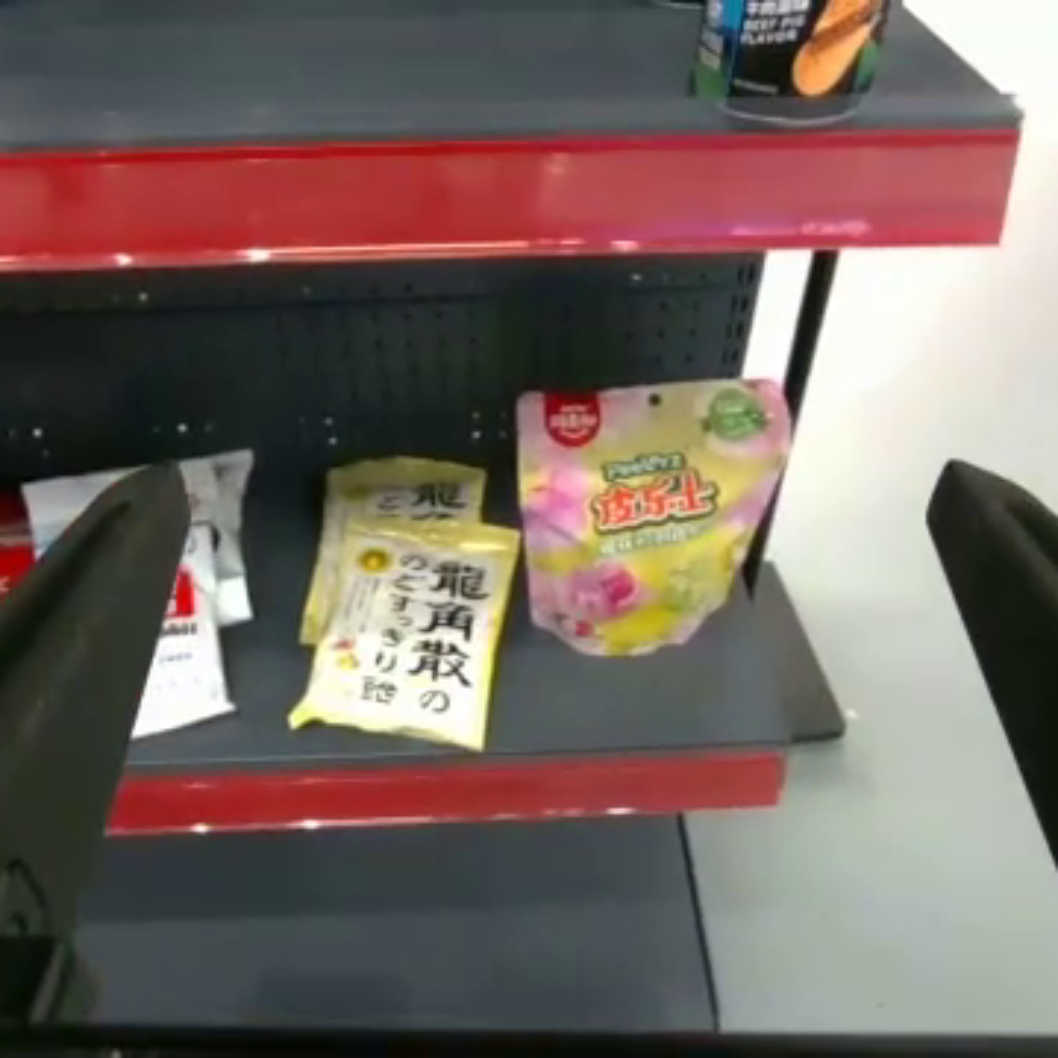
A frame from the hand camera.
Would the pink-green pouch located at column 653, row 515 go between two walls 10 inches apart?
yes
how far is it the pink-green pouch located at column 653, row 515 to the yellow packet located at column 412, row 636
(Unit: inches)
7.3 inches
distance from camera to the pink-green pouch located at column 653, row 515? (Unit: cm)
61.6 centimetres
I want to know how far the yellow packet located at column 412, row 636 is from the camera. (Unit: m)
0.670 metres
